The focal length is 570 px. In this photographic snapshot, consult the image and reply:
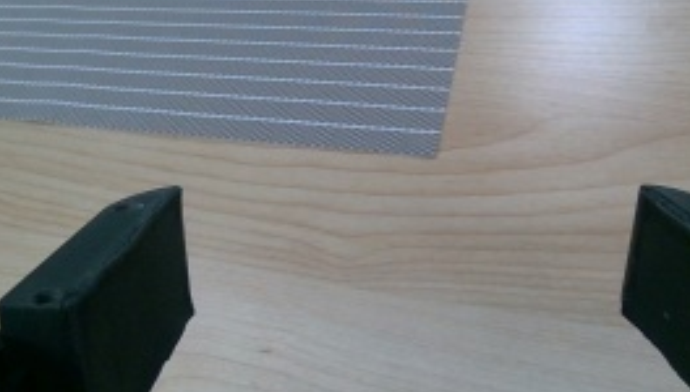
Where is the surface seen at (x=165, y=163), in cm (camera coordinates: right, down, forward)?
(-7.3, -1.3, 23.3)

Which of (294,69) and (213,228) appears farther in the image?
(294,69)

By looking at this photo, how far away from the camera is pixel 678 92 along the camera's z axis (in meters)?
0.214

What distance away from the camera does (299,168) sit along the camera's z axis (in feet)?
0.721

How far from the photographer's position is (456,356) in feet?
0.541

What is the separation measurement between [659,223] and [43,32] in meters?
0.325

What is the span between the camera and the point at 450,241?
189mm

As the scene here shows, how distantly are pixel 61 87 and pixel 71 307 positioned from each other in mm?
247

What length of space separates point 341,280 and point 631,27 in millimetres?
170

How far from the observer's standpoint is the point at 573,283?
173 mm

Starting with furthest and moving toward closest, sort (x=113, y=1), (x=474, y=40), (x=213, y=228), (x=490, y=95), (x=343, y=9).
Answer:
(x=113, y=1) → (x=343, y=9) → (x=474, y=40) → (x=490, y=95) → (x=213, y=228)

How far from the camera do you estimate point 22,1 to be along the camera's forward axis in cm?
33.8

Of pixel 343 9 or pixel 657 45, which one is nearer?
pixel 657 45

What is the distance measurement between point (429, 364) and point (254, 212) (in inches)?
3.33

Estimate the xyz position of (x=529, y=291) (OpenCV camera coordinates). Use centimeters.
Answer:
(5.7, 2.9, 17.4)

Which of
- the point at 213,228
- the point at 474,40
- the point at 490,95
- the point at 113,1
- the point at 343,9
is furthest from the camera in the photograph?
the point at 113,1

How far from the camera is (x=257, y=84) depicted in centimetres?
25.5

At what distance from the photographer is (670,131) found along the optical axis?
20.3 centimetres

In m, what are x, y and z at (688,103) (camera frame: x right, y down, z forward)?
(0.130, -0.035, 0.210)

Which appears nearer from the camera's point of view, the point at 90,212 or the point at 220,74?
the point at 90,212

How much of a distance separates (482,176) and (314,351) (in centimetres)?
8.5

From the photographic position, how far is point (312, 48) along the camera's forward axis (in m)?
0.266

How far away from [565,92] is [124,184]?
0.181 meters
